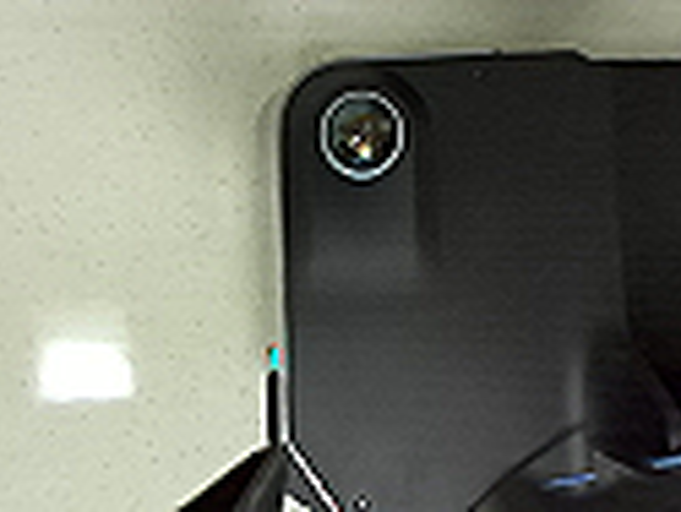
Checking the spot at pixel <24, 226> against the spot at pixel <612, 454>, the farther from the camera turns out to be the spot at pixel <24, 226>.
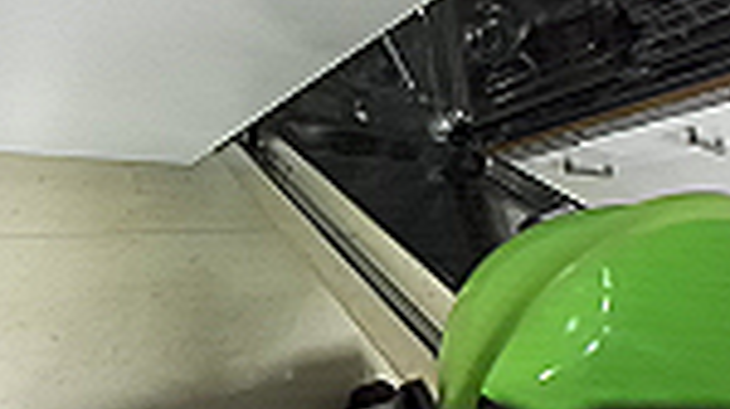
Checking the spot at pixel <133, 289> against the spot at pixel <523, 391>, the farther from the camera turns out to be the spot at pixel <133, 289>.
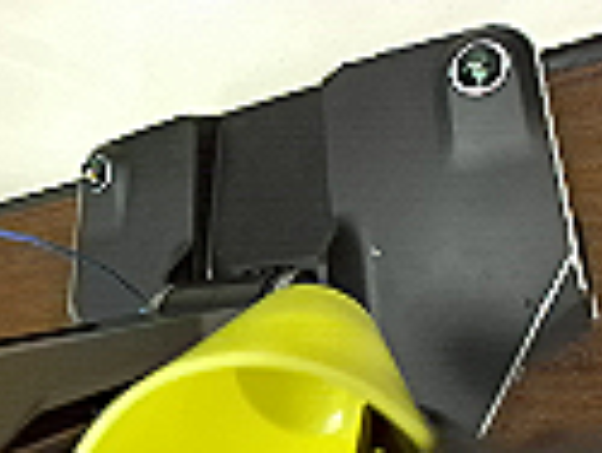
Checking the spot at pixel <161, 127> against the spot at pixel <474, 344>, the farther from the camera turns out to be the spot at pixel <161, 127>.
